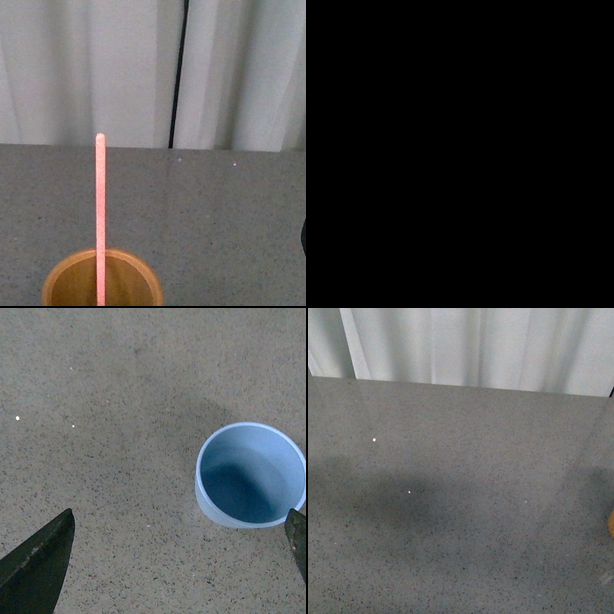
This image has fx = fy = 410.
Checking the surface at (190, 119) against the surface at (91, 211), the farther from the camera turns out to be the surface at (190, 119).
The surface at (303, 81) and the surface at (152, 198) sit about 29 cm from each other.
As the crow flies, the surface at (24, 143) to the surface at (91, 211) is 20 cm.
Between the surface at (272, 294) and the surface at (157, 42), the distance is 34 cm.
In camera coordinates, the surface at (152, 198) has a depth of 56 cm.
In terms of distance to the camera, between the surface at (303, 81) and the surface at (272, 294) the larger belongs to the surface at (303, 81).
